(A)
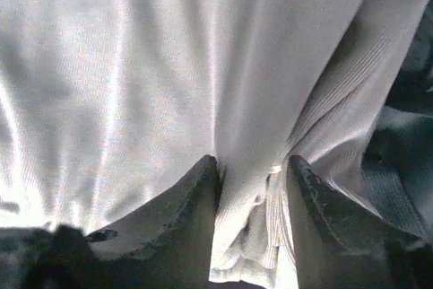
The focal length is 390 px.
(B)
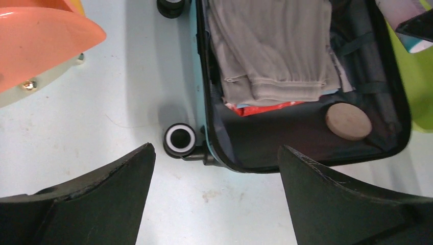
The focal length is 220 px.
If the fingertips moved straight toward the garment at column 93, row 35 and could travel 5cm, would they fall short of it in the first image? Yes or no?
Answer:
yes
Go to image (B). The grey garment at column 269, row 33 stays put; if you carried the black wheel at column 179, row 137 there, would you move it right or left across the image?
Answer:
right
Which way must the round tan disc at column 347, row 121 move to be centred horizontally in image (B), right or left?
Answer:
left
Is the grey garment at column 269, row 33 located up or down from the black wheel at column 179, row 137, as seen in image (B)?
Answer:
up
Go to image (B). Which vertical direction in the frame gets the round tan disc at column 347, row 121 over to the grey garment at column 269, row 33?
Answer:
up
